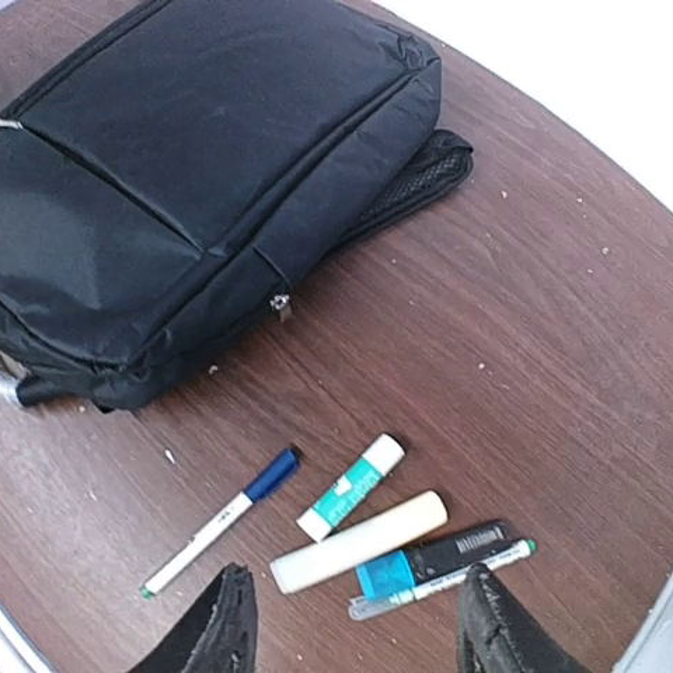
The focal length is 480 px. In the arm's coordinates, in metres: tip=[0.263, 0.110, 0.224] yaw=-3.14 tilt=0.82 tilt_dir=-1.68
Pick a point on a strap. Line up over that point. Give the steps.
Strap: at (442, 164)
Spot straight below the gripper: (317, 546)
Offset right in the image ≈ 0.101 m
Offset up in the image ≈ 0.300 m
Image right, in the arm's axes = (cos(yaw), sin(yaw)) = (cos(-3.14), sin(-3.14)) = (-1.000, -0.002)
Image up, in the arm's axes = (-sin(yaw), cos(yaw)) = (0.002, -1.000)
Move = offset right * image right + offset up * image up = 0.101 * (-1.000, -0.002) + 0.300 * (0.002, -1.000) = (-0.100, -0.300) m
New position = tip + move = (0.263, 0.110) + (-0.100, -0.300) = (0.163, -0.190) m
Length of the move = sqrt((-0.100)^2 + (-0.300)^2) = 0.316 m
Lined up to begin with (within 0.02 m)? 0.316 >= 0.02, so no
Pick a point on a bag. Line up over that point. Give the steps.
Bag: at (146, 204)
Spot straight below the gripper: (317, 546)
Offset right in the image ≈ -0.114 m
Offset up in the image ≈ 0.196 m
Image right, in the arm's axes = (cos(yaw), sin(yaw)) = (cos(-3.14), sin(-3.14)) = (-1.000, -0.002)
Image up, in the arm's axes = (-sin(yaw), cos(yaw)) = (0.002, -1.000)
Move = offset right * image right + offset up * image up = -0.114 * (-1.000, -0.002) + 0.196 * (0.002, -1.000) = (0.114, -0.196) m
New position = tip + move = (0.263, 0.110) + (0.114, -0.196) = (0.377, -0.086) m
Length of the move = sqrt(0.114^2 + (-0.196)^2) = 0.227 m
Lined up to begin with (within 0.02 m)? 0.227 >= 0.02, so no
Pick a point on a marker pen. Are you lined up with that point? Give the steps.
Marker pen: at (404, 568)
Spot straight below the gripper: (317, 546)
Offset right in the image ≈ 0.055 m
Offset up in the image ≈ -0.015 m
Image right, in the arm's axes = (cos(yaw), sin(yaw)) = (cos(-3.14), sin(-3.14)) = (-1.000, -0.002)
Image up, in the arm's axes = (-sin(yaw), cos(yaw)) = (0.002, -1.000)
Move = offset right * image right + offset up * image up = 0.055 * (-1.000, -0.002) + (-0.015) * (0.002, -1.000) = (-0.055, 0.015) m
New position = tip + move = (0.263, 0.110) + (-0.055, 0.015) = (0.208, 0.125) m
Length of the move = sqrt((-0.055)^2 + 0.015^2) = 0.057 m
Lined up (within 0.02 m)? 0.057 >= 0.02, so no
